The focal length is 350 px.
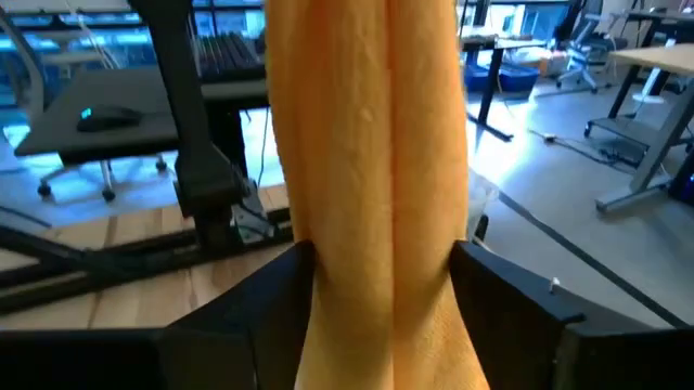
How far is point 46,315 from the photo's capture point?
45.4cm

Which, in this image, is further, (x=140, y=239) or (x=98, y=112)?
(x=98, y=112)

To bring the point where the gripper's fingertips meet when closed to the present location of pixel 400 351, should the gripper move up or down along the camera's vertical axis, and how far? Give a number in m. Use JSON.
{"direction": "down", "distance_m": 0.029}

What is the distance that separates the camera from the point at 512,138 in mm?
3115

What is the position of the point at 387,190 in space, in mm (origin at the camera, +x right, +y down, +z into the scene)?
(9, -1, 94)

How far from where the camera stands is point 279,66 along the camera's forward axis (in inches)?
3.75

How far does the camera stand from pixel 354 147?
3.51 inches

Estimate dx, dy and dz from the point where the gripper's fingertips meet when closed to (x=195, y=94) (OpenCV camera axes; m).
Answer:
(-0.204, -0.142, 0.319)

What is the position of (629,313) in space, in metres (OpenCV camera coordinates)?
(1.233, 0.528, 1.557)

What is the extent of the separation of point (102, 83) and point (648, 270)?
248.7 centimetres

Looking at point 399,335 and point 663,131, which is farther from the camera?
point 663,131

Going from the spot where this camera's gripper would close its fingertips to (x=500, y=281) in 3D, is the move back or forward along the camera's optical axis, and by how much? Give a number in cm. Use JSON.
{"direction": "back", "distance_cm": 3.1}

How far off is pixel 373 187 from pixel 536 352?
0.165ft

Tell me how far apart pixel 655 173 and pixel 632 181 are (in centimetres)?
29.2

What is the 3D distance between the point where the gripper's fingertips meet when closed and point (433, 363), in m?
0.037

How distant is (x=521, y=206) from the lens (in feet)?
7.358

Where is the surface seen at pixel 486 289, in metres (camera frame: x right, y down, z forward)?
(0.031, 0.022, 0.083)

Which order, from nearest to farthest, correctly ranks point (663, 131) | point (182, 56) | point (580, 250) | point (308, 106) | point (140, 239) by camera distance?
point (308, 106) < point (182, 56) < point (140, 239) < point (580, 250) < point (663, 131)

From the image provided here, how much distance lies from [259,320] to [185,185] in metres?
0.435

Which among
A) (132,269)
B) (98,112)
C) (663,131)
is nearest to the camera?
(132,269)

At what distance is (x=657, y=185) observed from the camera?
2.346 metres

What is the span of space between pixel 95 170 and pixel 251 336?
2971 millimetres

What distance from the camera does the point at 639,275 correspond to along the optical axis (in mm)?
1756

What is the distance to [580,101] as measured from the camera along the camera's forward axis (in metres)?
3.984

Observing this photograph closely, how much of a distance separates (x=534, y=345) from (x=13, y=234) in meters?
0.565

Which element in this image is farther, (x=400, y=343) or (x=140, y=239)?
(x=140, y=239)

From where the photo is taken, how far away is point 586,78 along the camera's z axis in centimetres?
429.3
